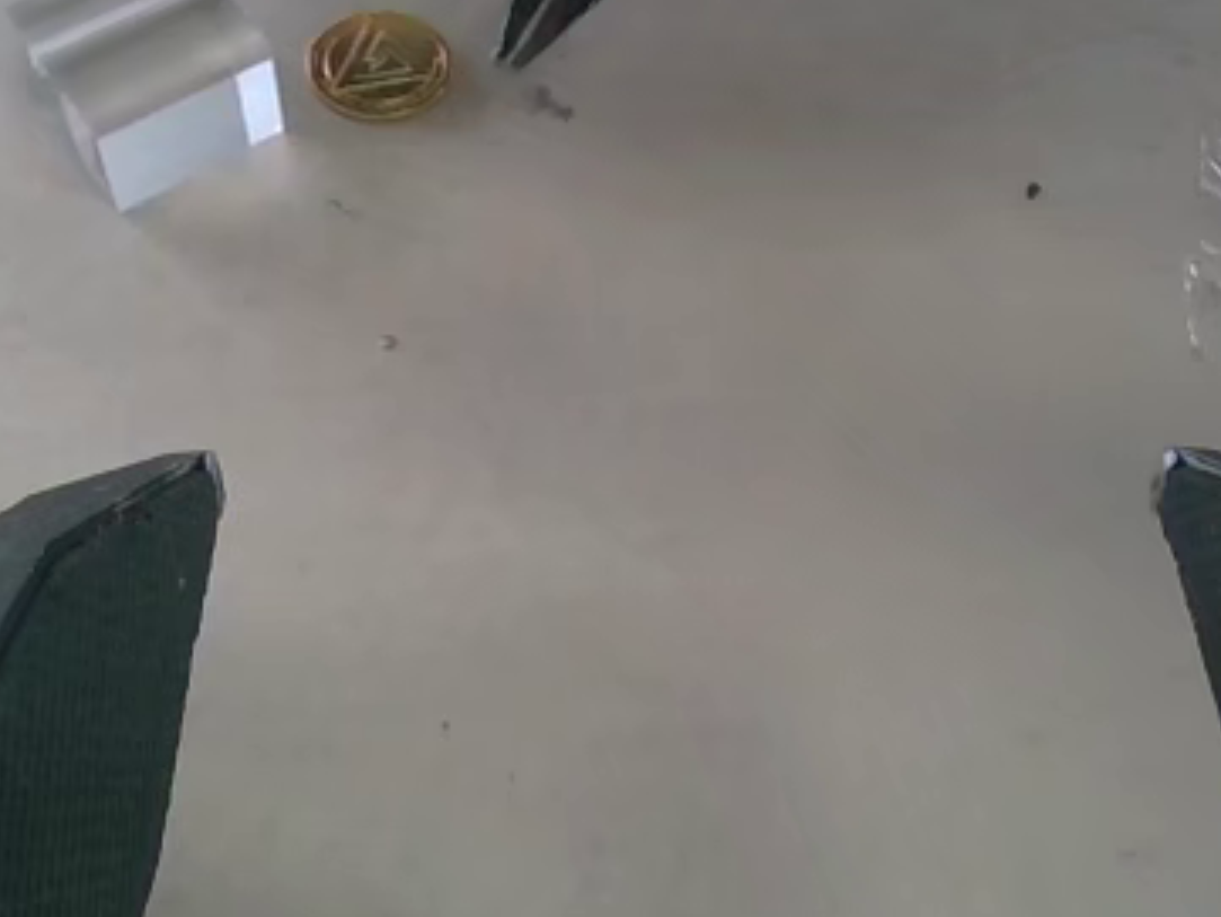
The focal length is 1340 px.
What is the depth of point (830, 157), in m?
0.210
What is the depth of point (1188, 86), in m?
0.226
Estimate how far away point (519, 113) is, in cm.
21.1
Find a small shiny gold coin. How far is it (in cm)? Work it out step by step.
Pixel: (377, 62)
Edge pixels: (309, 65), (448, 65)
Size in pixels = 448 - 309 = 139 px
True size ≈ 2.2 cm
Distance = focal length × true size / size in pixels = 1340 × 2.2 / 139 = 21.2 cm
